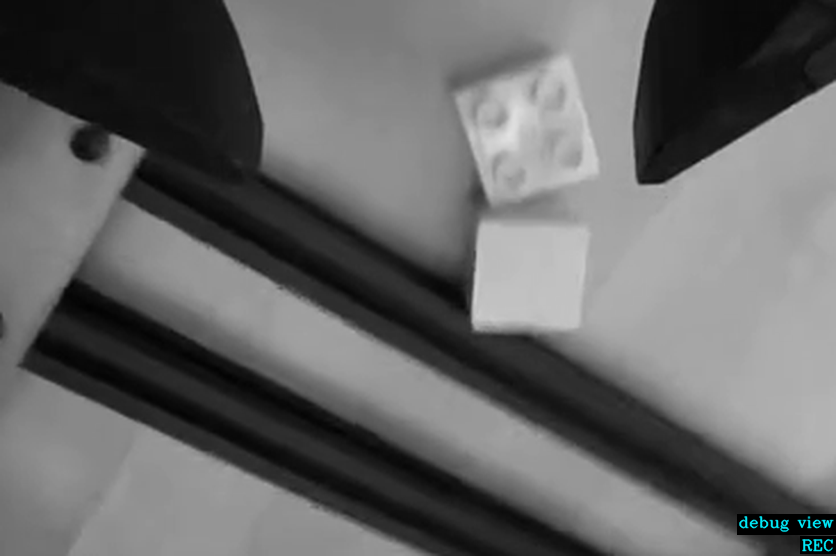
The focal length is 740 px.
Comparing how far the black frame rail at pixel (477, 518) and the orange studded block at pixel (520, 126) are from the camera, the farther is the black frame rail.
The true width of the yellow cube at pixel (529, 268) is 3.2 cm.
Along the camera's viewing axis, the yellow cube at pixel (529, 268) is 20.0 cm out.
